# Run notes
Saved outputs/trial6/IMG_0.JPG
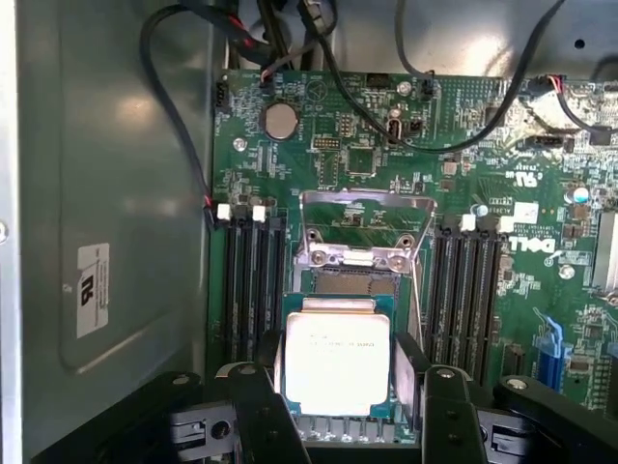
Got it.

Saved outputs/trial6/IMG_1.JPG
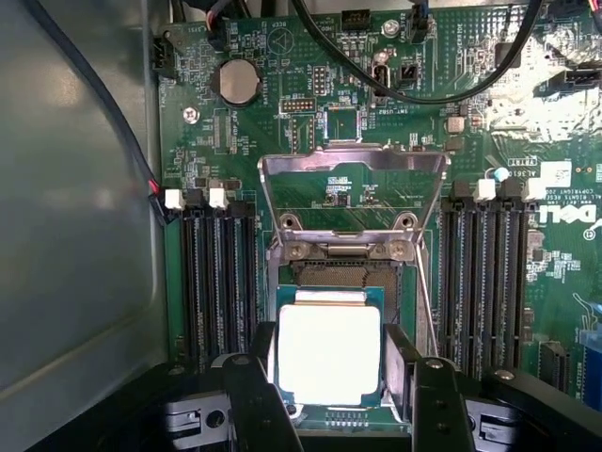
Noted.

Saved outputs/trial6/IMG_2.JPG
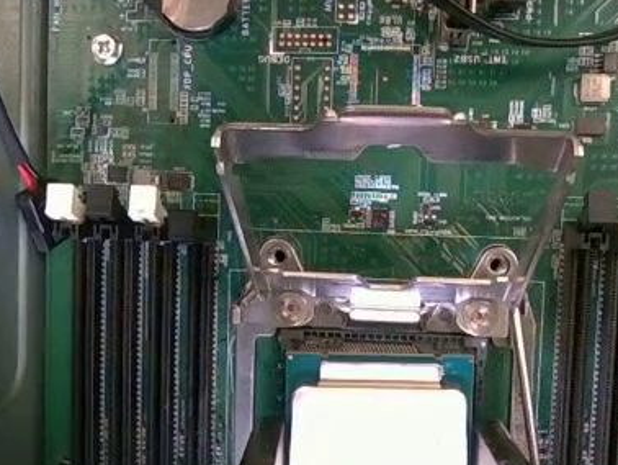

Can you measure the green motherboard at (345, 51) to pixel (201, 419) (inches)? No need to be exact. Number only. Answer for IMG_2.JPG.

4

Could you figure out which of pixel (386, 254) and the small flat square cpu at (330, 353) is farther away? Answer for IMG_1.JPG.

pixel (386, 254)

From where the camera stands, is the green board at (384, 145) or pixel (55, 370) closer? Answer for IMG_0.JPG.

pixel (55, 370)

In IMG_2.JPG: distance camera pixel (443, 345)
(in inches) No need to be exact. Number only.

6

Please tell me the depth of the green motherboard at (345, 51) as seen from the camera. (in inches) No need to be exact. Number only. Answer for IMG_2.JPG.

6

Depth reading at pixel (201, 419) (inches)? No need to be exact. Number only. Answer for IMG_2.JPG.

7

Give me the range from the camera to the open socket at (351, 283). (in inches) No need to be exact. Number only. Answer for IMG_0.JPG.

9

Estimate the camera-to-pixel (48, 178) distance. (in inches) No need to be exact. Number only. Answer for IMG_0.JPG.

4

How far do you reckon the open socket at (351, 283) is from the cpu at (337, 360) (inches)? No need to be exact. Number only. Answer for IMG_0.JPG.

3

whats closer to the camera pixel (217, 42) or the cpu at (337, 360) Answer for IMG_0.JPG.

cpu at (337, 360)

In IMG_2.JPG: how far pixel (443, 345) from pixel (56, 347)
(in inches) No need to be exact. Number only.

4

